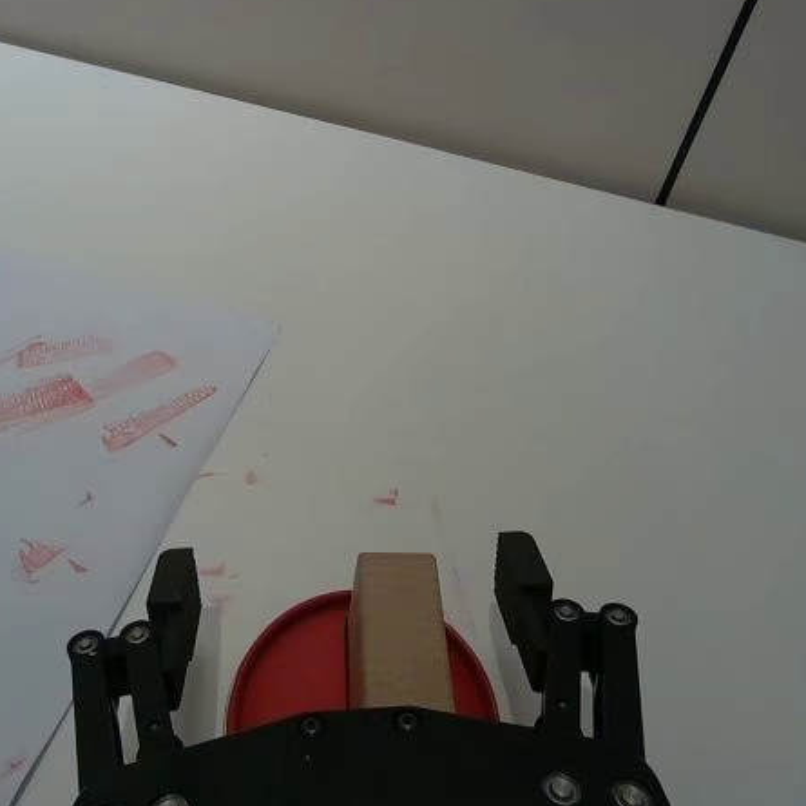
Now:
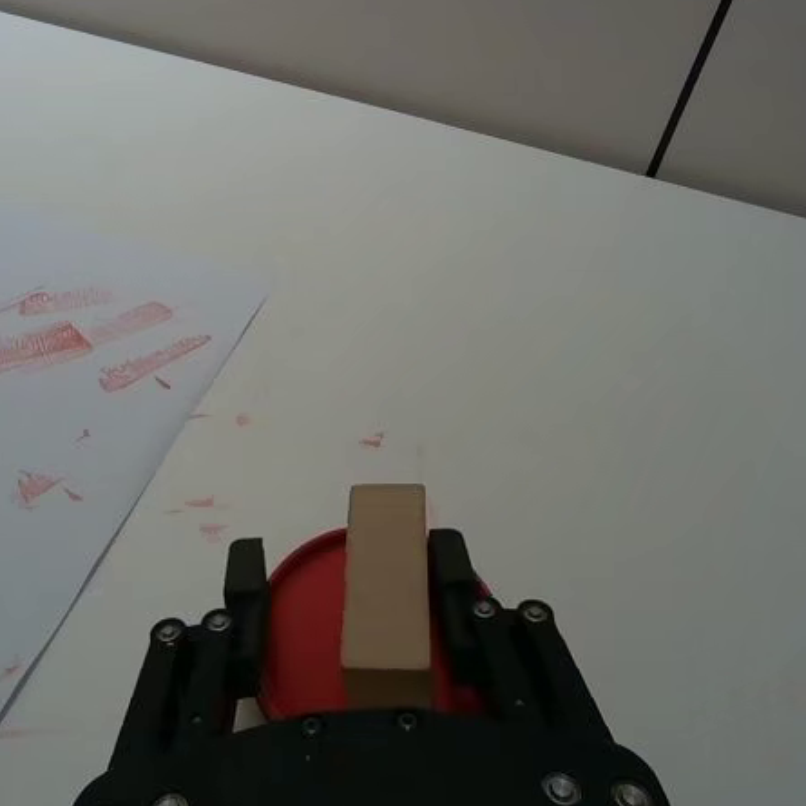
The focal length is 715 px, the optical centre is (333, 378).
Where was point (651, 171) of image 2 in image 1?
[661, 198]
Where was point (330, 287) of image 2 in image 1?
[339, 330]
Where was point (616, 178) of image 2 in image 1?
[628, 208]
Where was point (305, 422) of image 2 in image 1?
[316, 480]
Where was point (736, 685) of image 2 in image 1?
[775, 763]
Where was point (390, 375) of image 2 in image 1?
[403, 426]
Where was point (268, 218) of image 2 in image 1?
[273, 257]
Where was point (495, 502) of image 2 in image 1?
hidden
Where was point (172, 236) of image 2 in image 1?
[175, 278]
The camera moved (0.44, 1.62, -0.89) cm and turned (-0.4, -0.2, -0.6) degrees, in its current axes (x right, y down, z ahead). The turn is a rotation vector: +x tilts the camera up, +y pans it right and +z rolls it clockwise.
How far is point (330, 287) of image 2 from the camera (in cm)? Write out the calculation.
Same point in image 1: (339, 330)
Lens distortion: small
Without the rotation = (339, 330) rotated by (0.4, 0.2, 0.6) degrees = (342, 325)
Parallax in y = 325 - 287 = 38 px
Pixels from centre = 325 - 378 = -53 px
Depth = (focal length × move down - pixels from centre × move ahead) / parallax = (715 × 1.62 - (-53) × (-0.89)) / 38 = (1158.3 - 47.17) / 38 = 1111.13 / 38 = 29.2 cm
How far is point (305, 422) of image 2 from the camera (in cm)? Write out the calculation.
Same point in image 1: (316, 480)
Lens distortion: small
Without the rotation = (316, 480) rotated by (0.4, 0.2, 0.6) degrees = (317, 475)
Parallax in y = 475 - 422 = 53 px
Pixels from centre = 475 - 378 = 97 px
Depth = (focal length × move down - pixels from centre × move ahead) / parallax = (715 × 1.62 - 97 × (-0.89)) / 53 = (1158.3 - (-86.33)) / 53 = 1244.63 / 53 = 23.5 cm
